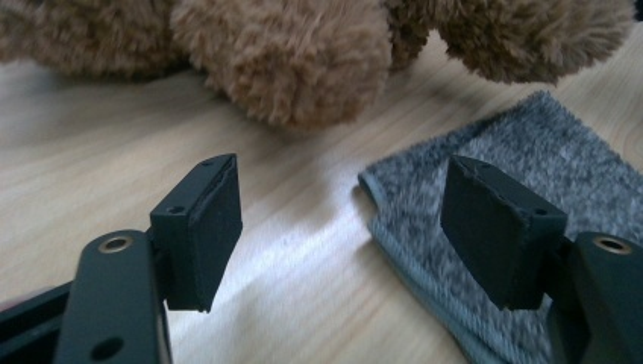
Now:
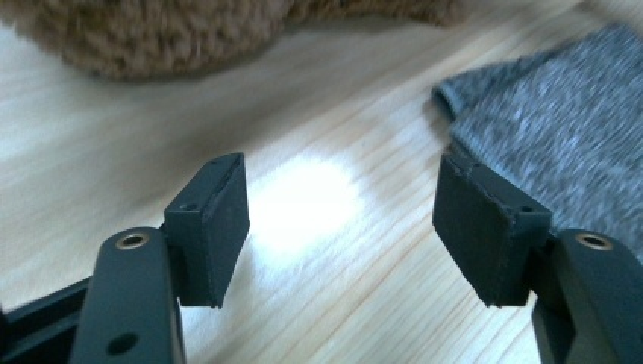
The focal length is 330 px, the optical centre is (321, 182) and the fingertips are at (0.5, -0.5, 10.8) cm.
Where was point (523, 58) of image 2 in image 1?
[453, 132]
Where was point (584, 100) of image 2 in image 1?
[514, 174]
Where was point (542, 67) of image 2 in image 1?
[465, 147]
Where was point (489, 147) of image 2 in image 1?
[406, 245]
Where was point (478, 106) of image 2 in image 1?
[396, 199]
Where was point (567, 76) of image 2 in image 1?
[494, 152]
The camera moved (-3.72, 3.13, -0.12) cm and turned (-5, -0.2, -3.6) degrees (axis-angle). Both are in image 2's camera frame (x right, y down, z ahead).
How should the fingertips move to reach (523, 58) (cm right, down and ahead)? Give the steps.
In image 1: (453, 132)
Lens distortion: small
Corrected for the turn = (453, 132) rotated by (5, 0.2, 3.6) degrees = (460, 111)
Shift in x = 460 - 523 = -63 px
Pixels from centre = 460 - 321 = 139 px
Depth = (focal length × move right - pixels from centre × move ahead) / shift = (330 × (-3.72) - 139 × (-0.12)) / (-63) = (-1227.6 - (-16.68)) / (-63) = -1210.92 / (-63) = 19.2 cm
Right of the camera ≈ 11.9 cm
Down from the camera ≈ -7.3 cm
Offset = (right, down, depth) - fingertips = (11.9, -7.3, 19.2) - (0.5, -0.5, 10.8) = (11.4, -6.8, 8.4) cm
Would closing now pinch that exact spot? no
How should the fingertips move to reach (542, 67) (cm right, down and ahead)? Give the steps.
In image 1: (465, 147)
Lens distortion: small
Corrected for the turn = (465, 147) rotated by (5, 0.2, 3.6) degrees = (471, 127)
Shift in x = 471 - 542 = -71 px
Pixels from centre = 471 - 321 = 150 px
Depth = (focal length × move right - pixels from centre × move ahead) / shift = (330 × (-3.72) - 150 × (-0.12)) / (-71) = (-1227.6 - (-18)) / (-71) = -1209.6 / (-71) = 17.0 cm
Right of the camera = (x - centre x) × depth / focal length = (542 - 321) × 17.0 / 330 = 11.4 cm
Down from the camera = (y - centre y) × depth / focal length = (67 - 182) × 17.0 / 330 = -5.9 cm
Offset = (right, down, depth) - fingertips = (11.4, -5.9, 17.0) - (0.5, -0.5, 10.8) = (10.9, -5.4, 6.2) cm
Would closing now pinch that exact spot? no
